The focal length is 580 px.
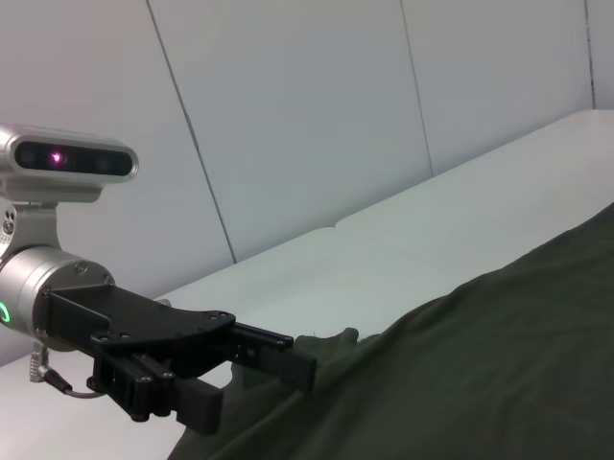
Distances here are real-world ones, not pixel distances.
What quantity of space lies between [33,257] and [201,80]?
50.3 cm

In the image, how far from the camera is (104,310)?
12.72 inches

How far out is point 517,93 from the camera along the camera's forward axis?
41.49 inches

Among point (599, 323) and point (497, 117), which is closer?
point (599, 323)

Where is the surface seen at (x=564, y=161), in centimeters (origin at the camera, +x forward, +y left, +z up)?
(89.8, -38.6, 10.9)

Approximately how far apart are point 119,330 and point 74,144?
119 mm

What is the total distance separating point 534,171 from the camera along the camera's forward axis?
0.896m

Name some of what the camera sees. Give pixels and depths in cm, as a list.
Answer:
- shirt (480, 375): 47.9 cm

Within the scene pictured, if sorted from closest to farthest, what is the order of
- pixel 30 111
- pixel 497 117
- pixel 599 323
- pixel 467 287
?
pixel 599 323
pixel 467 287
pixel 30 111
pixel 497 117

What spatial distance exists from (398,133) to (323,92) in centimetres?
15.6

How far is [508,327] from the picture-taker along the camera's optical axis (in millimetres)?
532

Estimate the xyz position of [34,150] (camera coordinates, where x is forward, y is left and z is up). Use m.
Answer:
(0.330, 0.157, 0.046)

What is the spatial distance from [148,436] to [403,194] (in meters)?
0.579

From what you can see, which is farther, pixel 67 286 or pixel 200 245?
pixel 200 245

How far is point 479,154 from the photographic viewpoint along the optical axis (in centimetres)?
104.9

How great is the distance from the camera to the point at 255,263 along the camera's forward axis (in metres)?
0.854

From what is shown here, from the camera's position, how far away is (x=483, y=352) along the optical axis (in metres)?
0.508

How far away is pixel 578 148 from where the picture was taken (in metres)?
0.938
